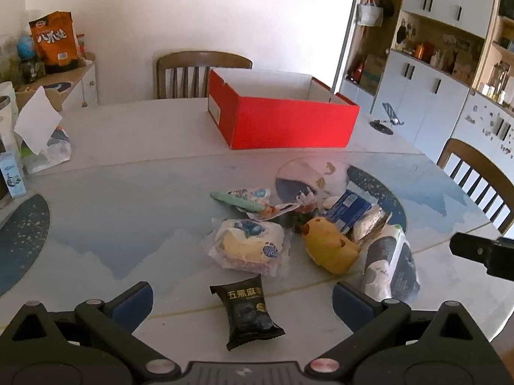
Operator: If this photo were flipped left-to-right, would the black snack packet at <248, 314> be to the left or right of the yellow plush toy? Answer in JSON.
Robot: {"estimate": "right"}
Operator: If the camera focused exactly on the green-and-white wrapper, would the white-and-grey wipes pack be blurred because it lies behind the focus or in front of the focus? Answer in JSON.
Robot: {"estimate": "in front of the focus"}
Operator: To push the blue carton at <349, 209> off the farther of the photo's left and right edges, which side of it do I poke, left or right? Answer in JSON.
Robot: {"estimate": "right"}
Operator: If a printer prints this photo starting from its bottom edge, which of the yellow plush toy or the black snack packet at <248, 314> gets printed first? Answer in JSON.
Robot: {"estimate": "the black snack packet"}
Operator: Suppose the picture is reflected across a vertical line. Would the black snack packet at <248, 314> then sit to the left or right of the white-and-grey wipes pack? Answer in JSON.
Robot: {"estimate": "right"}
